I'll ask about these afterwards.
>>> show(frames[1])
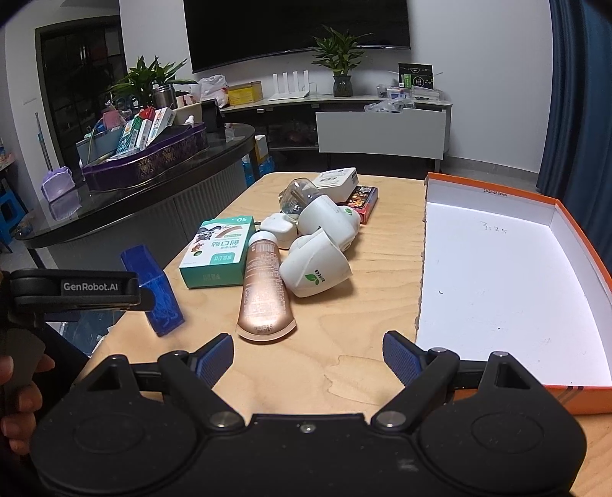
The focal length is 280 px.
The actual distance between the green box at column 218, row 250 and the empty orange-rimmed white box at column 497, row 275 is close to 31.6 centimetres.
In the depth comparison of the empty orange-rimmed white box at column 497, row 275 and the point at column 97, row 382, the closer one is the point at column 97, row 382.
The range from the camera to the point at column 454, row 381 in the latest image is 8.1 centimetres.
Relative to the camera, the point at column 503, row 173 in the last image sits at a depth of 146.8 centimetres.
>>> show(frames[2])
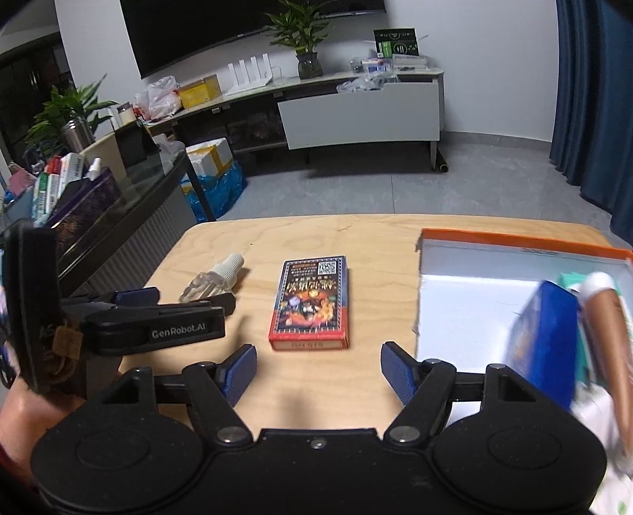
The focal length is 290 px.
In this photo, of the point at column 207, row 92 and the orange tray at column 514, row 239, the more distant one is the point at column 207, row 92.
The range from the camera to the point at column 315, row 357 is 22.2 centimetres.
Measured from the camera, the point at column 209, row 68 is 125.9 centimetres away.
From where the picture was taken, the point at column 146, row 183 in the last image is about 46.5 centimetres away.
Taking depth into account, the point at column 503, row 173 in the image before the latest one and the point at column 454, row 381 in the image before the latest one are 197.0 centimetres apart.
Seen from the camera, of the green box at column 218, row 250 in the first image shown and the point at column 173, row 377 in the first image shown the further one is the green box at column 218, row 250 in the first image shown.
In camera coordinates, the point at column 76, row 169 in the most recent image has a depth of 41.9 centimetres.
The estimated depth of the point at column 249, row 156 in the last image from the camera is 147.6 centimetres.
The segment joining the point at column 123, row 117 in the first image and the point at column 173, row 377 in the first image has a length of 83.9 centimetres.
